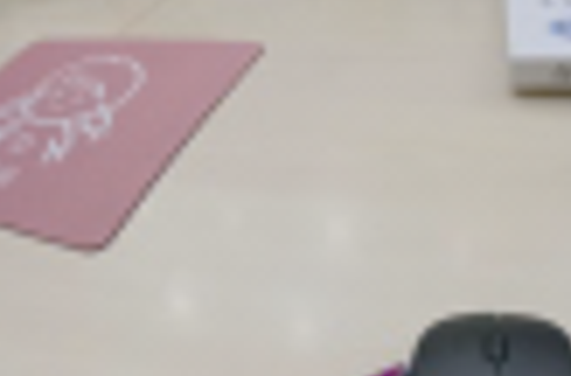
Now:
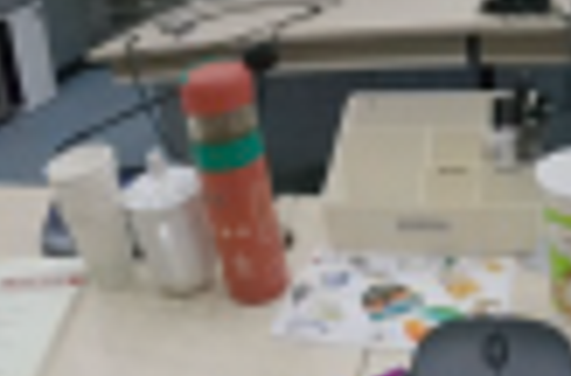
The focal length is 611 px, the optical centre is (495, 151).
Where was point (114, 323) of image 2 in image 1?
[4, 5]
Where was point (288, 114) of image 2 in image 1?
out of view
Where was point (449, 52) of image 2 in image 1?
out of view
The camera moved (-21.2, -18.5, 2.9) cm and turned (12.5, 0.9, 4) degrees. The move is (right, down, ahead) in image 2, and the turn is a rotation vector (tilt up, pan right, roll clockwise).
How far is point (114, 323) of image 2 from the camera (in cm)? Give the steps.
Match in image 1: (4, 5)
Lens distortion: too large to triangulate
Depth ≈ 49.7 cm
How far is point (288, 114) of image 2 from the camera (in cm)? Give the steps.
Match in image 1: out of view, so can't triangulate
Depth ≈ 320.3 cm
